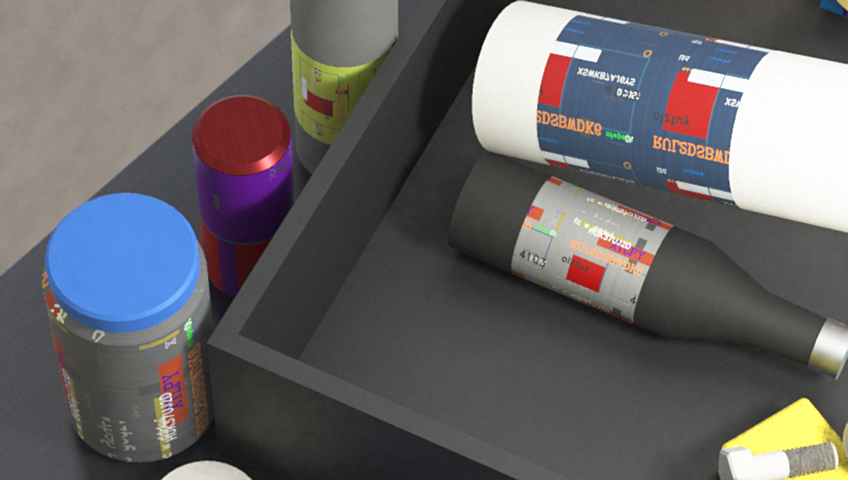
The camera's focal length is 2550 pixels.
From the surface at column 826, row 316 to the jar at column 131, row 326 it is 0.4 m.
From the bottle at column 630, row 265 to the can at column 241, row 184 it is 0.2 m.
From the bolt at column 776, row 462 to the surface at column 402, row 28 it is 0.4 m.
From the surface at column 197, row 244 to the surface at column 699, row 404 it is 0.3 m.
From the surface at column 728, row 171 to the surface at column 542, row 405 it is 0.2 m.
The estimated depth of the can at column 241, row 184 from the camera is 1.4 m.
Relative to the camera, the bottle at column 630, row 265 sits at a depth of 1.4 m.
